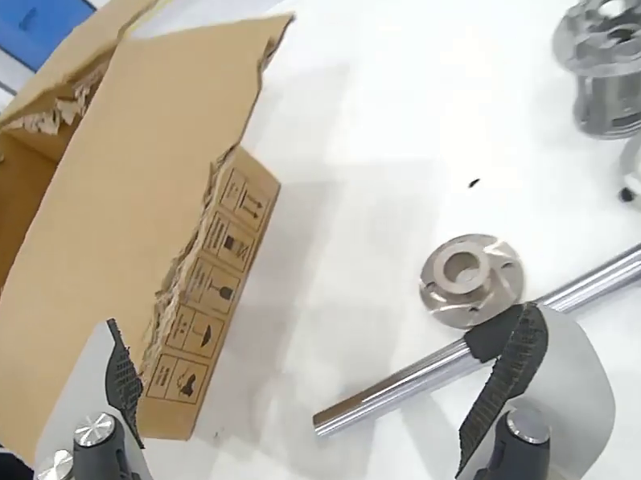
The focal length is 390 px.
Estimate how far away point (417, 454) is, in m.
0.21
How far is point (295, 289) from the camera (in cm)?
30.4
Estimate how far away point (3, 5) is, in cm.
313.8
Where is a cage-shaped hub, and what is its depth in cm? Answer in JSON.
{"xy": [622, 56], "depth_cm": 15.8}
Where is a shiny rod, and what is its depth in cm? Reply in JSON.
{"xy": [581, 288], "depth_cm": 18.2}
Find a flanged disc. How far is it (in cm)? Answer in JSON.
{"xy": [470, 274], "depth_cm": 21.3}
